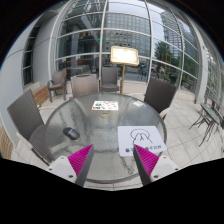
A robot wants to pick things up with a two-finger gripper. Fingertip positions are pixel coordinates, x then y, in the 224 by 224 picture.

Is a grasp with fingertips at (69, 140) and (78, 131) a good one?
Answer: Yes

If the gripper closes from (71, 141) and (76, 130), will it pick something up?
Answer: Yes

